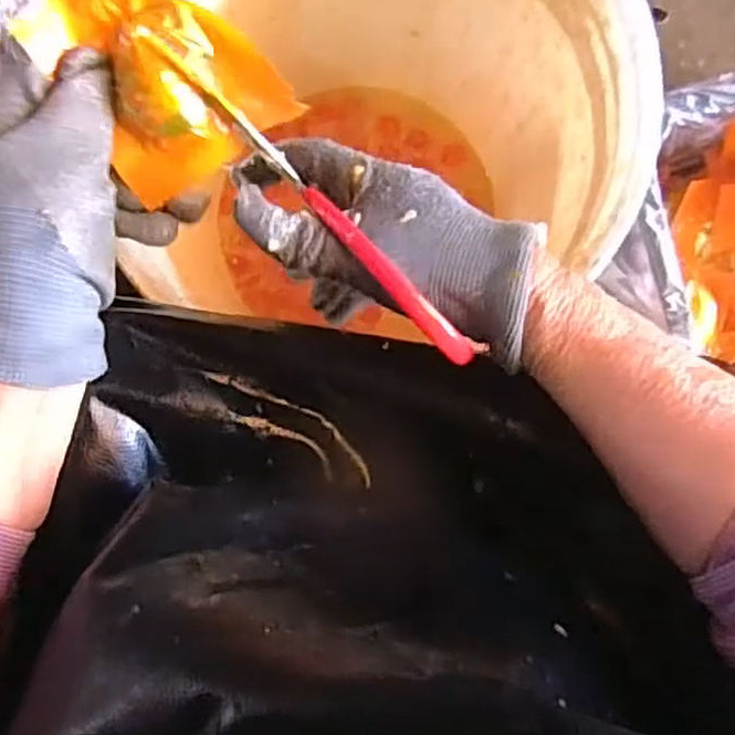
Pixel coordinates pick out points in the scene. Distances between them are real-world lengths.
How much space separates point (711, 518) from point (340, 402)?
0.512ft

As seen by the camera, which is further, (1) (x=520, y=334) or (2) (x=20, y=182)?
(1) (x=520, y=334)

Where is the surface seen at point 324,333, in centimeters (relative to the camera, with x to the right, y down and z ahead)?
(-2.2, -1.7, 37.0)

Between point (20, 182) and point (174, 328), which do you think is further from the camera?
point (174, 328)

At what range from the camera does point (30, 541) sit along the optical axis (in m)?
0.309

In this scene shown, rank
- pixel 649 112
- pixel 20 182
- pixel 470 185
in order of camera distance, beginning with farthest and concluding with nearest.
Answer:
pixel 470 185
pixel 649 112
pixel 20 182

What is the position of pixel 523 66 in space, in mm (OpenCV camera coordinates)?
(107, -214, 556)

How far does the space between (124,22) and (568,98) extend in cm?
31.5

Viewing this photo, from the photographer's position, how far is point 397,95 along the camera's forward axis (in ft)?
2.494

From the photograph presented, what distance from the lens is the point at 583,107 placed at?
1.639 ft

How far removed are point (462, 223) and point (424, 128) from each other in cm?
49.0

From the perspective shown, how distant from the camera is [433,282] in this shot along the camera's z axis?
1.009 feet

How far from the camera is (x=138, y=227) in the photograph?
0.330 metres

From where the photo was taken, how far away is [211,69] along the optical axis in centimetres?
31.0

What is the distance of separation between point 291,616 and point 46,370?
129 millimetres

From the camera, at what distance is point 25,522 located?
297mm

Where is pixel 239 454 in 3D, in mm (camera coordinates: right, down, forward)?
(-60, 39, 353)

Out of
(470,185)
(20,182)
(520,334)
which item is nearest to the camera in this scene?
(20,182)

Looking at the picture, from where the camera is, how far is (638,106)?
41.6 centimetres

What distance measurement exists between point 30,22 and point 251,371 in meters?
0.177

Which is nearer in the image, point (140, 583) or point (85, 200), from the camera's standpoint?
point (140, 583)

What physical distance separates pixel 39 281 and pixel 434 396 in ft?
0.616

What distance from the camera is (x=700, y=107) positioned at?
54.5 centimetres
